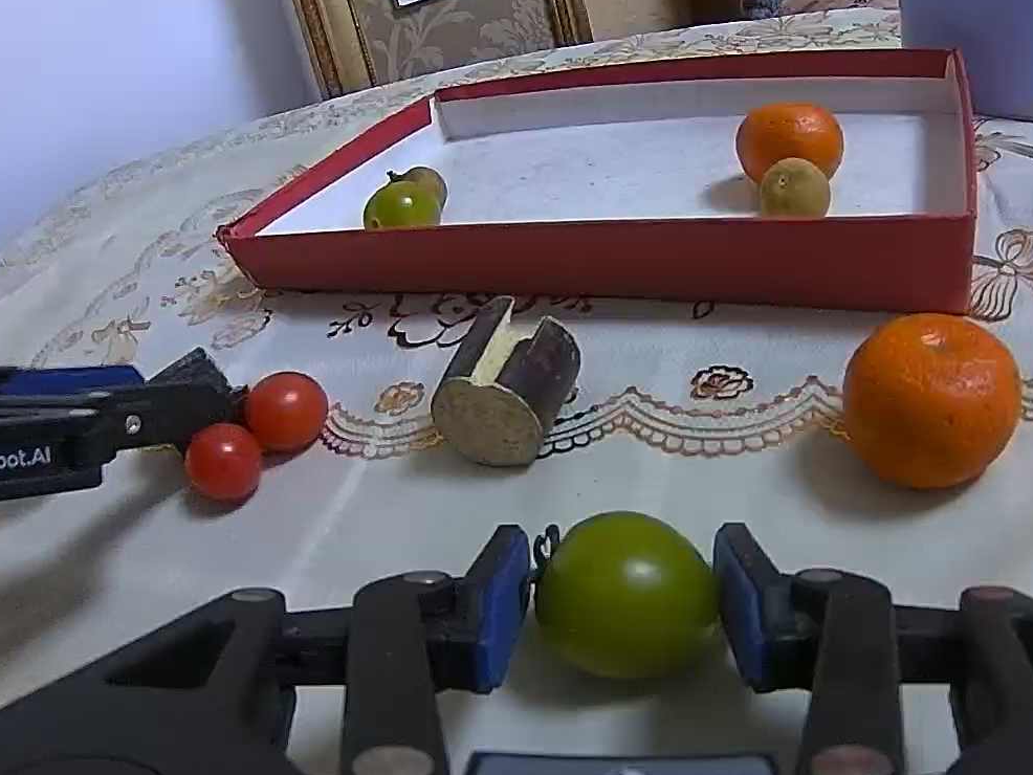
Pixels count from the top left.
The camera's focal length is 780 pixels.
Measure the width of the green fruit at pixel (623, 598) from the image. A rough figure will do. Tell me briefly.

The green fruit at pixel (623, 598) is approximately 3 cm in width.

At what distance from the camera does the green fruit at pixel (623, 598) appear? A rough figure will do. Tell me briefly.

The green fruit at pixel (623, 598) is at a depth of 12 cm.

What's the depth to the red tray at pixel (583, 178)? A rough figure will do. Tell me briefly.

The estimated depth of the red tray at pixel (583, 178) from the camera is 38 cm.

